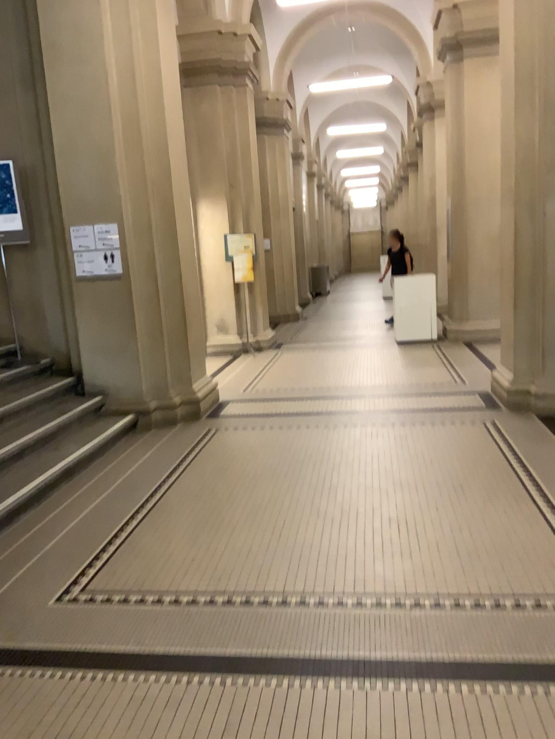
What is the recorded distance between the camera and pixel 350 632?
241 centimetres

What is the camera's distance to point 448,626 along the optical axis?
2.40m

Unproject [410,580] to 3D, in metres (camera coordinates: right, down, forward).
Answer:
(0.59, 0.95, 2.75)

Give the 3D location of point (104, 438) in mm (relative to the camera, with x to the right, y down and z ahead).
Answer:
(-1375, 564, 4887)

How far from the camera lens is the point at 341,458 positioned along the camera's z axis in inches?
173

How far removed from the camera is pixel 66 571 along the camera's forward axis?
3.04m

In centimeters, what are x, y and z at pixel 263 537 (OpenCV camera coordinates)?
(-8, 90, 328)

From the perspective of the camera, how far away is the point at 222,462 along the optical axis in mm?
4473

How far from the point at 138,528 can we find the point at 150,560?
408 mm

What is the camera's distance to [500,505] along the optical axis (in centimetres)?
345

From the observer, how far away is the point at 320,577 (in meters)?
2.84

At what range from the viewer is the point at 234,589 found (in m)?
2.79

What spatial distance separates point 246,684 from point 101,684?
1.70 ft

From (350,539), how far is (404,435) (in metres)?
1.79

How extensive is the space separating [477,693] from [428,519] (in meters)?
1.32

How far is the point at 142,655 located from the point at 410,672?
39.1 inches

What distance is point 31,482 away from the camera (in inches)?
156
